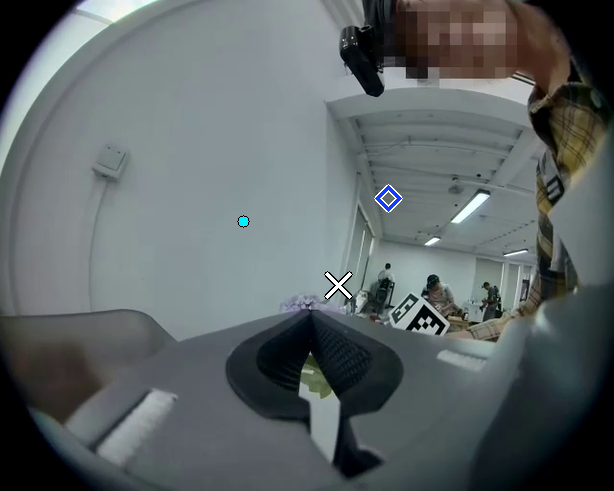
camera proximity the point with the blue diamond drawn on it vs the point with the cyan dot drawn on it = the point with the cyan dot drawn on it
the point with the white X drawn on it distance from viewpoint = 5.9 ft
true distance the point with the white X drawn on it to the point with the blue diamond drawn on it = 7.4 ft
